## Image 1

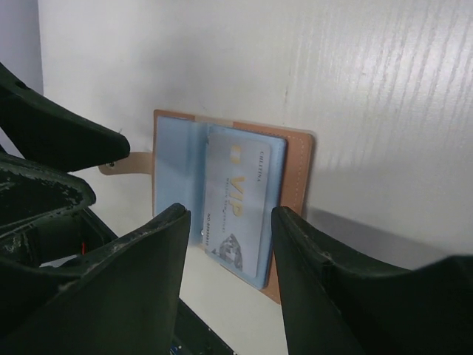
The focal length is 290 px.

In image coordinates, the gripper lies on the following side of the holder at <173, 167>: right.
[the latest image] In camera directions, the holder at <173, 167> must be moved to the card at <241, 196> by 2 in right, 1 in down and 2 in back.
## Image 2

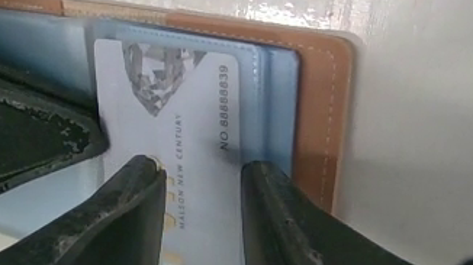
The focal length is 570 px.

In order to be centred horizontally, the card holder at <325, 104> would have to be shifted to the left.
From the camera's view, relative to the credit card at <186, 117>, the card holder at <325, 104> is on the right.
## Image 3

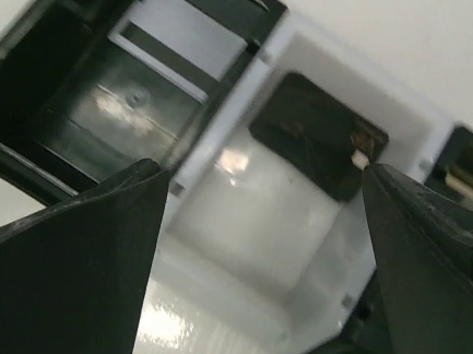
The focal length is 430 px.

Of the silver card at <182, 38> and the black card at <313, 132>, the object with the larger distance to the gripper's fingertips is the silver card.
